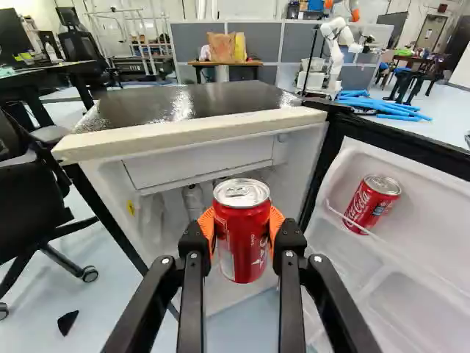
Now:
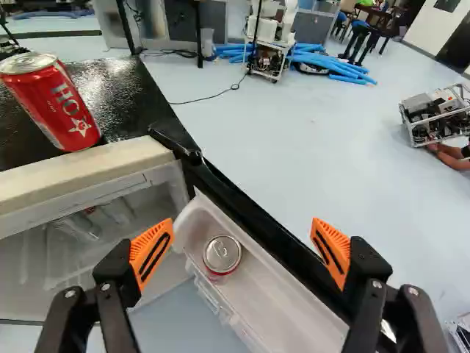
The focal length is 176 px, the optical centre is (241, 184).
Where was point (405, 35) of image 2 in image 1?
[450, 78]
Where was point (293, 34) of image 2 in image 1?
[339, 82]
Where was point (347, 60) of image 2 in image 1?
[395, 101]
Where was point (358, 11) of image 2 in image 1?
[397, 61]
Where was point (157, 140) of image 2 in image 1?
[313, 107]
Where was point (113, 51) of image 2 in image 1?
hidden
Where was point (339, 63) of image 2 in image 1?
[387, 104]
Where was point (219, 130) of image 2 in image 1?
hidden
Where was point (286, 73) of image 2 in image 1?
hidden
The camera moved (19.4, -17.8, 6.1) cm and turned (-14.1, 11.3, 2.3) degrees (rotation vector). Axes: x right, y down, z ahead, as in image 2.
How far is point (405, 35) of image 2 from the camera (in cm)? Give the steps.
In image 1: (450, 78)
Lens distortion: too large to triangulate
Depth ≈ 482.2 cm
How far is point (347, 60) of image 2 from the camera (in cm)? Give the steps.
In image 1: (395, 101)
Lens distortion: small
Without the rotation = (395, 101) rotated by (14.1, -11.3, -2.3) degrees = (356, 52)
Parallax in x = 356 − 347 = 9 px, too small to triangulate
Depth ≈ 291.5 cm
